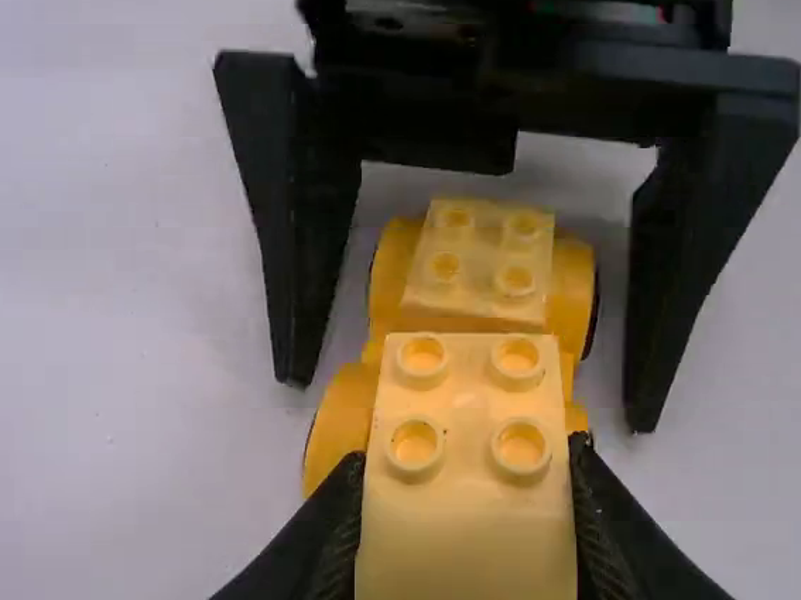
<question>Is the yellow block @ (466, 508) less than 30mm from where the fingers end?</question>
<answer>yes</answer>
